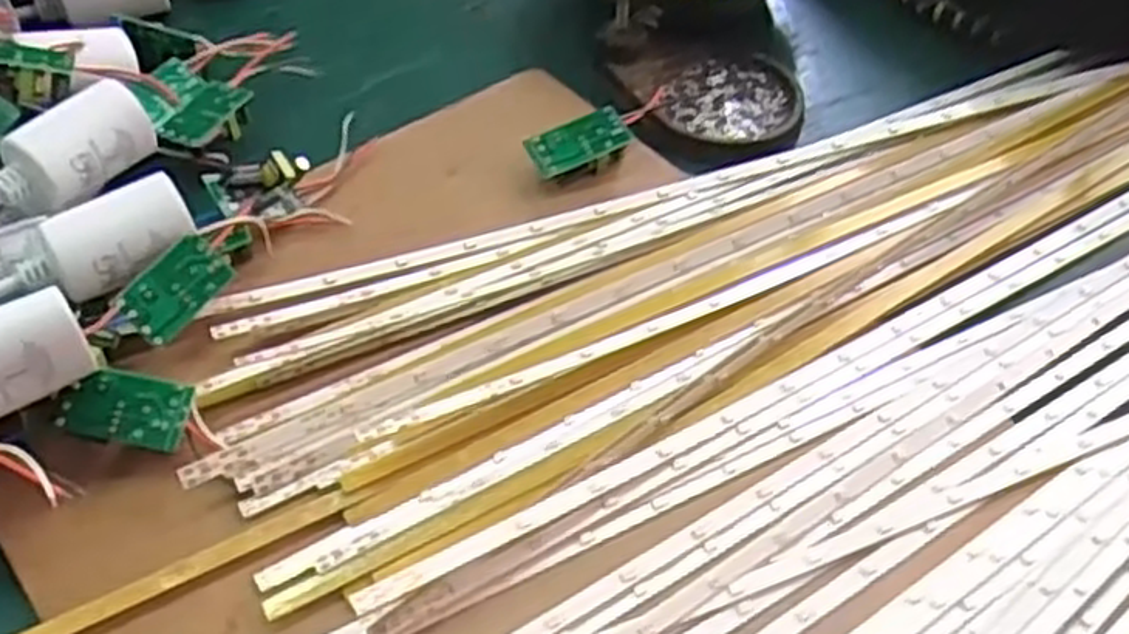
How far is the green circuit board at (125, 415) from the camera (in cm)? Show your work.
Endpoints: (60, 395), (187, 422)
True span ≈ 3.9 cm
Span in pixels = √((187 - 60)² + (422 - 395)²) = 130 px
Focal length ≈ 1040 px
Depth = focal length × true span / span in pixels = 1040 × 3.9 / 130 = 31.2 cm
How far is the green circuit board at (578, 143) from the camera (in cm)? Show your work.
Endpoints: (532, 163), (626, 124)
True span ≈ 3.9 cm
Span in pixels = √((626 - 532)² + (163 - 124)²) = 102 px
Depth = focal length × true span / span in pixels = 1040 × 3.9 / 102 = 39.8 cm
